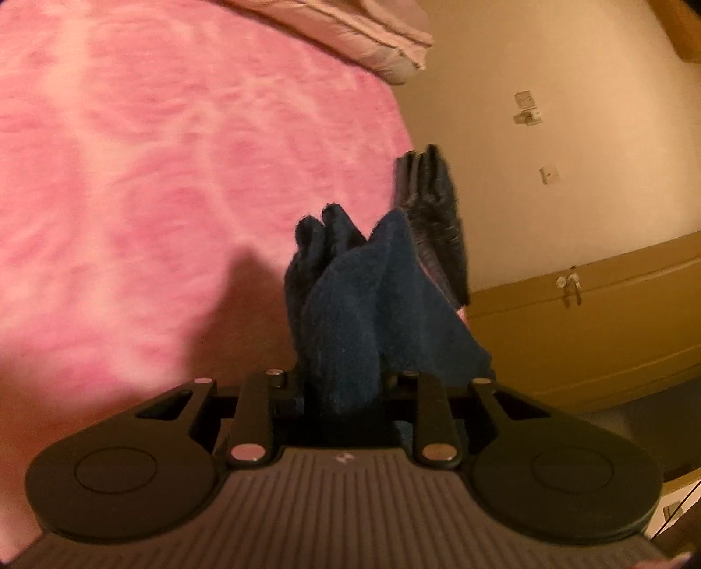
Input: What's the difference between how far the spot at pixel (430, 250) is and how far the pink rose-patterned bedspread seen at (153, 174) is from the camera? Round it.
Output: The spot at pixel (430, 250) is farther by 41 cm.
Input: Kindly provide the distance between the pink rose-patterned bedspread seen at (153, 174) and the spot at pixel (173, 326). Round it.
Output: I get 10 cm.
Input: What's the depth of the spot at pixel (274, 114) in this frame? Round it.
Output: About 31 cm.
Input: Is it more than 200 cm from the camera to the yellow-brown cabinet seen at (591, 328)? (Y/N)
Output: N
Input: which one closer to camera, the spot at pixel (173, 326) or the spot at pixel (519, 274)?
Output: Closer: the spot at pixel (173, 326)
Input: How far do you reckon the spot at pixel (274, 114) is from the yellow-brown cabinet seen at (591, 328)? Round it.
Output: They're about 171 cm apart.
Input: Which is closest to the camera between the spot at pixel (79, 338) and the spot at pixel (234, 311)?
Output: Should be the spot at pixel (79, 338).
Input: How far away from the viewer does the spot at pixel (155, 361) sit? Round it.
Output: It's 16 cm away.
